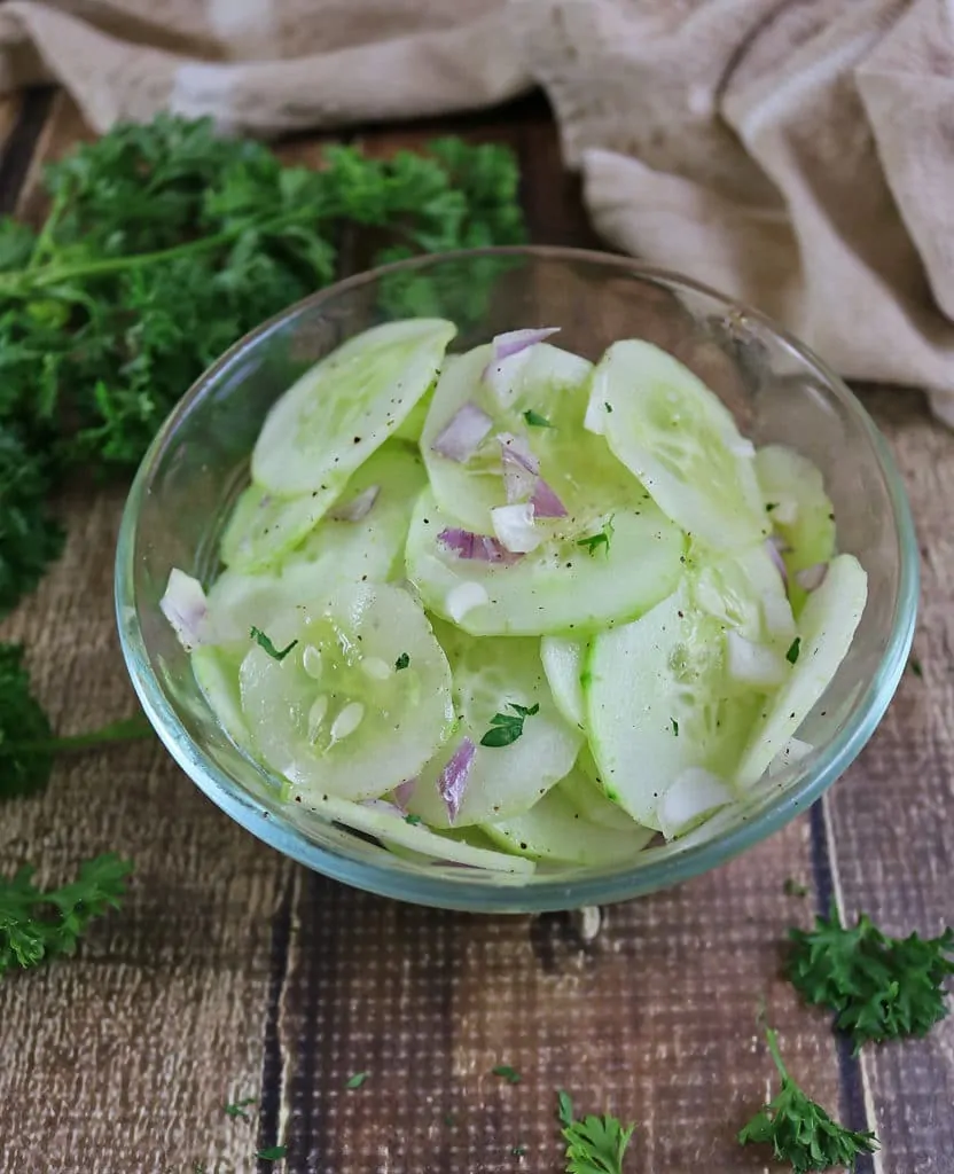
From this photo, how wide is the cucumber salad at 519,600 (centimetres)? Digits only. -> 13.1
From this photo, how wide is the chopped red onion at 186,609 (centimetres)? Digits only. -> 0.9
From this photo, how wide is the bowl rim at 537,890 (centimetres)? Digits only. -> 14.4
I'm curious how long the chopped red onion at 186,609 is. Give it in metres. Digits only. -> 0.016
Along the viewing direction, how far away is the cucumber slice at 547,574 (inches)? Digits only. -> 12.4
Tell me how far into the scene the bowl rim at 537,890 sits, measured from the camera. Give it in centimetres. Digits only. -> 30.1
